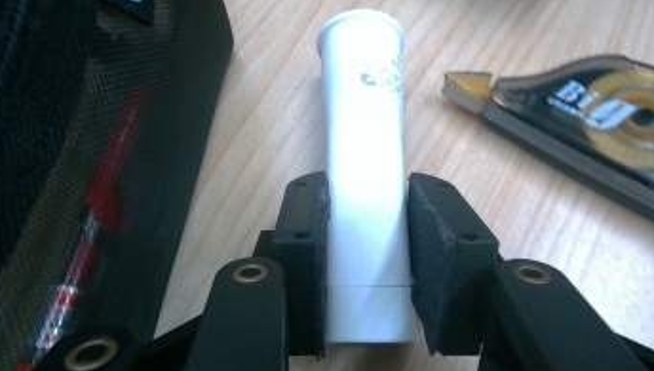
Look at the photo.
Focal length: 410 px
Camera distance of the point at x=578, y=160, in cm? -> 11.0
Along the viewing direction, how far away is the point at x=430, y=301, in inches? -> 3.1
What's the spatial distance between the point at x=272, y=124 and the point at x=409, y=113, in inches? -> 1.7
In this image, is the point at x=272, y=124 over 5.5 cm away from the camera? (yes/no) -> yes
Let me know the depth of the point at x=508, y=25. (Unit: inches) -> 5.6
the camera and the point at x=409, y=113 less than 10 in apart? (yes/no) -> yes
